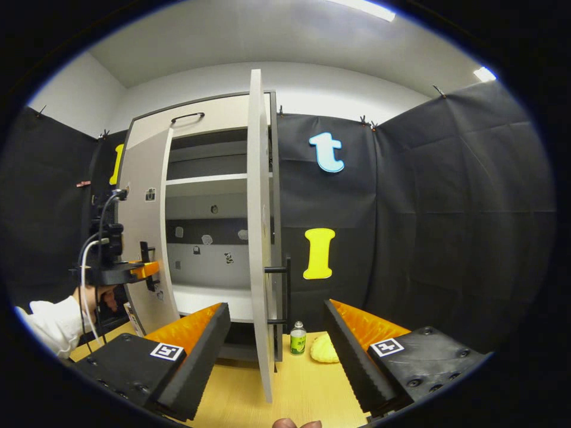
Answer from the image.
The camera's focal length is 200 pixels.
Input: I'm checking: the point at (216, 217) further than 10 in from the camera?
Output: yep
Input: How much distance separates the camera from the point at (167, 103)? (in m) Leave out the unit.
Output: 0.904
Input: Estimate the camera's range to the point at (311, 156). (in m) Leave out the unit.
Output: 0.954
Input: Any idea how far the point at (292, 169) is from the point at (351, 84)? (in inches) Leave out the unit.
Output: 41.2
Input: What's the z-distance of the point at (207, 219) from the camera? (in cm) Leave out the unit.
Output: 71.3
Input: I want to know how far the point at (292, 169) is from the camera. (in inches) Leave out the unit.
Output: 36.4
